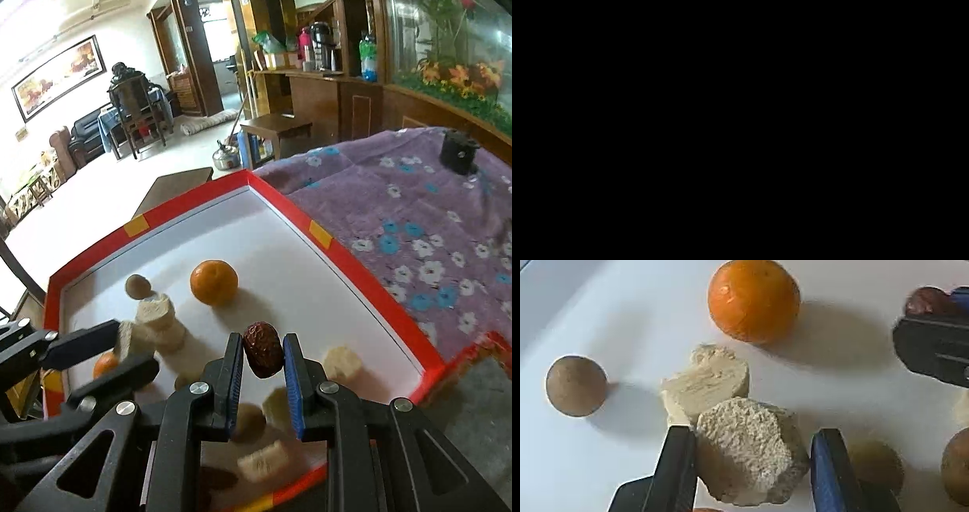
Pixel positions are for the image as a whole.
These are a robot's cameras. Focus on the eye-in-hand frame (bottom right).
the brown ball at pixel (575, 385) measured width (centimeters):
2.2
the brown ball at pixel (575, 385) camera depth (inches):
6.1
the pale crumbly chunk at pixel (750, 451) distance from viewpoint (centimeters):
11.6
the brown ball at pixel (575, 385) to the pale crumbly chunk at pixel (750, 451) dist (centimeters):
7.1
